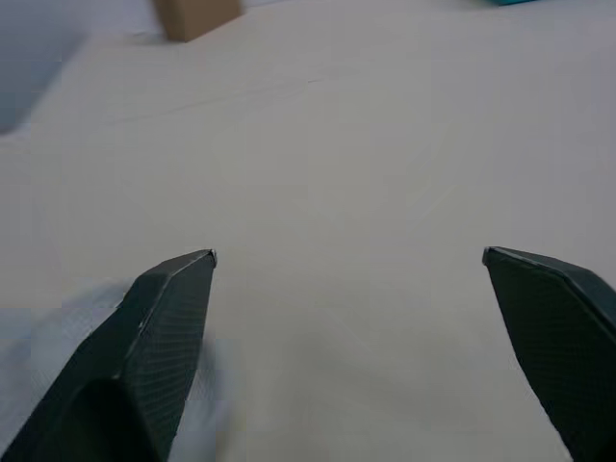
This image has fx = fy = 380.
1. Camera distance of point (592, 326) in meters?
0.063
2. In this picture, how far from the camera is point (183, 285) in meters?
0.079
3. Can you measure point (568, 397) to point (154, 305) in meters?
0.077
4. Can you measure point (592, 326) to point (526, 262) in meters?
0.021
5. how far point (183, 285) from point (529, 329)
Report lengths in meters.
0.075
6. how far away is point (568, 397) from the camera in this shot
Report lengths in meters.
0.069
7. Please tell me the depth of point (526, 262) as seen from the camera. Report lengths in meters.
0.081
